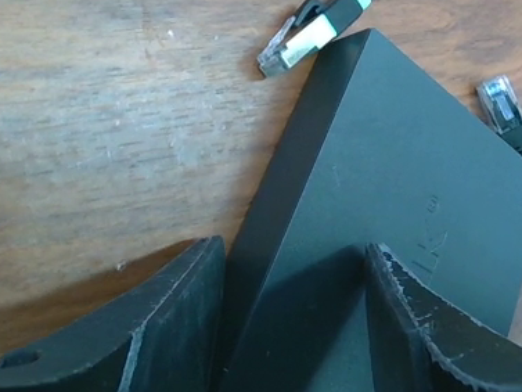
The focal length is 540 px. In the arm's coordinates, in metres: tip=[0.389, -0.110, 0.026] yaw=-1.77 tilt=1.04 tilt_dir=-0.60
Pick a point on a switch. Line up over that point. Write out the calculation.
Switch: pixel (405, 166)
Going straight down, the gripper lands at: (293, 252)
Offset right in the picture ≈ 0.033 m
Offset up in the picture ≈ 0.025 m
Picture right, in the arm's axes = (cos(yaw), sin(yaw)) = (cos(-1.77), sin(-1.77)) = (-0.198, -0.980)
Picture up, in the arm's axes = (-sin(yaw), cos(yaw)) = (0.980, -0.198)
Move = offset right × picture right + offset up × picture up = 0.033 × (-0.198, -0.980) + 0.025 × (0.980, -0.198) = (0.018, -0.037) m
Goal = tip + move = (0.389, -0.110) + (0.018, -0.037) = (0.407, -0.147) m
Distance to move = √(0.018² + (-0.037)²) = 0.041 m
Lined up before moving (within 0.02 m)? 0.041 ≥ 0.02, so no
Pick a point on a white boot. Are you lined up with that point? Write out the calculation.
White boot: pixel (294, 38)
Going straight down, the gripper lands at: (293, 252)
Offset right in the picture ≈ 0.003 m
Offset up in the picture ≈ 0.062 m
Picture right, in the arm's axes = (cos(yaw), sin(yaw)) = (cos(-1.77), sin(-1.77)) = (-0.198, -0.980)
Picture up, in the arm's axes = (-sin(yaw), cos(yaw)) = (0.980, -0.198)
Move = offset right × picture right + offset up × picture up = 0.003 × (-0.198, -0.980) + 0.062 × (0.980, -0.198) = (0.060, -0.015) m
Goal = tip + move = (0.389, -0.110) + (0.060, -0.015) = (0.449, -0.125) m
Distance to move = √(0.060² + (-0.015)²) = 0.062 m
Lined up (within 0.02 m)? 0.062 ≥ 0.02, so no
